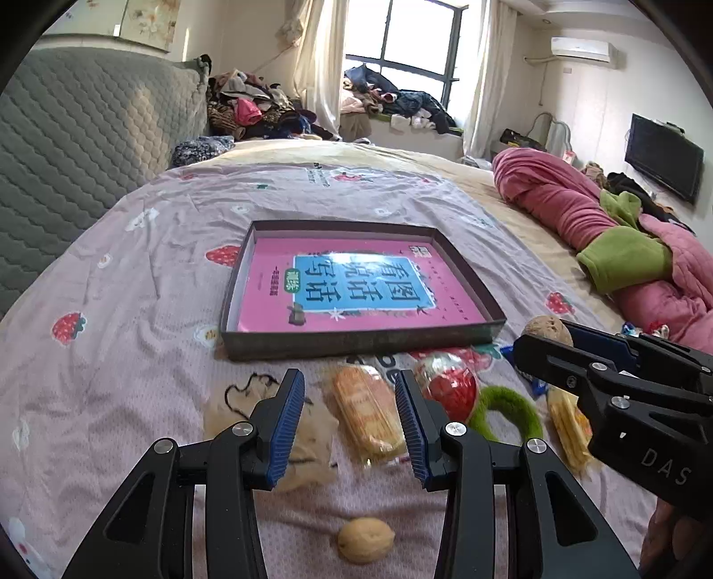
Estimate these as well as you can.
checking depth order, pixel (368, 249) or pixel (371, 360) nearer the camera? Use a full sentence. Between pixel (368, 249) and pixel (371, 360), the one closer to the camera is pixel (371, 360).
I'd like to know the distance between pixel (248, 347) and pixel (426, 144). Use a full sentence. The segment joining pixel (248, 347) and pixel (426, 144) has a length of 299.7 centimeters.
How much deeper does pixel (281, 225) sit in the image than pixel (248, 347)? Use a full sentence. The distance from the camera to pixel (281, 225) exceeds that to pixel (248, 347) by 16.5 centimeters.
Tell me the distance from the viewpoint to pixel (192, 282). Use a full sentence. Pixel (192, 282) sits 30.7 centimeters from the camera.
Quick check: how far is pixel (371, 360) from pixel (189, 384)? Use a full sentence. The estimated distance from pixel (189, 384) to pixel (371, 360) is 17.1 centimeters.
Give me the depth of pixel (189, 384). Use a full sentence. From the viewpoint of this photo, pixel (189, 384) is 20.1 centimeters away.
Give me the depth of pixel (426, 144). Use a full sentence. The camera sees pixel (426, 144) at a depth of 250.0 centimeters.
